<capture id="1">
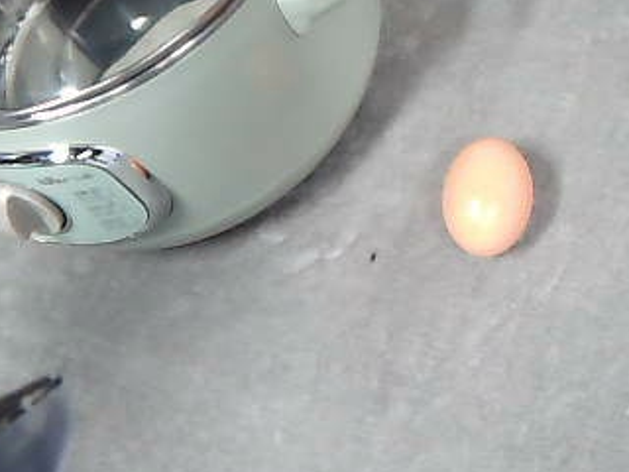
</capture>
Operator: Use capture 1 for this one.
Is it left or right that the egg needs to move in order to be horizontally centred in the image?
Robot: Left.
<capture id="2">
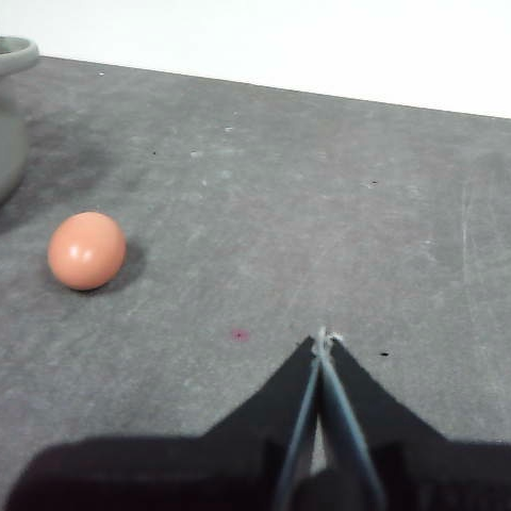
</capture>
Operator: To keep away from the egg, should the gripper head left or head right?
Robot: Right.
